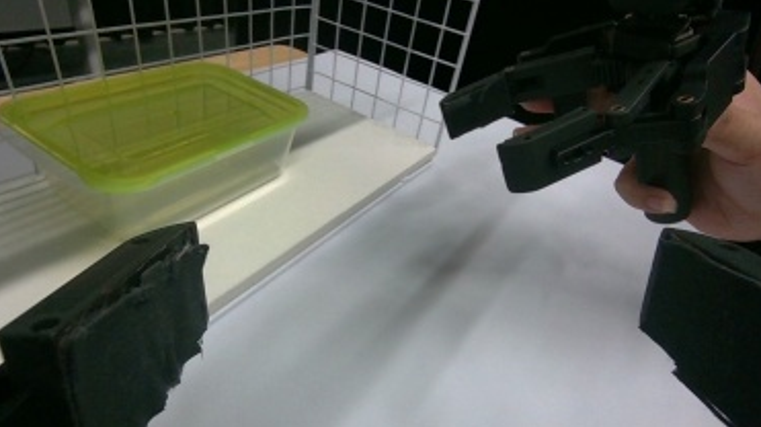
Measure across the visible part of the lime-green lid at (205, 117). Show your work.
Actual span ≈ 15.0 cm
Edge pixels: (41, 150), (296, 99)
Span in pixels = √((296 − 41)² + (150 − 99)²) = 260 px
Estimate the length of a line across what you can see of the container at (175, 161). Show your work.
Actual span ≈ 15.1 cm
Edge pixels: (46, 172), (307, 110)
Span in pixels = √((307 − 46)² + (172 − 110)²) = 268 px
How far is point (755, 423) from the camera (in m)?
0.069
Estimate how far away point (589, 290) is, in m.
0.314
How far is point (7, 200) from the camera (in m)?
0.253
